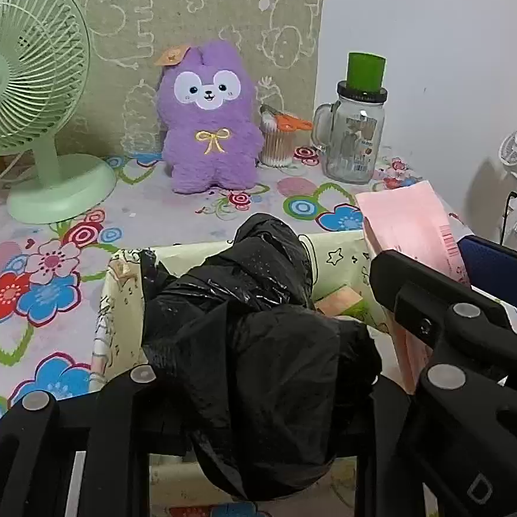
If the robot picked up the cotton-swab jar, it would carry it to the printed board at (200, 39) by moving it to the left in the frame.
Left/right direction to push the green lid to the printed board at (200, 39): left.
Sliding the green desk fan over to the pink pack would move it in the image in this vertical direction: down.
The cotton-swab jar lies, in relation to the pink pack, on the left side of it in the image.
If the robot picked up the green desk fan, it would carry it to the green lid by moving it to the right in the frame.
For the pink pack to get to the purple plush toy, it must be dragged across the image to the left.
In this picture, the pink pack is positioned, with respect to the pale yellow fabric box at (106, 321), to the right.
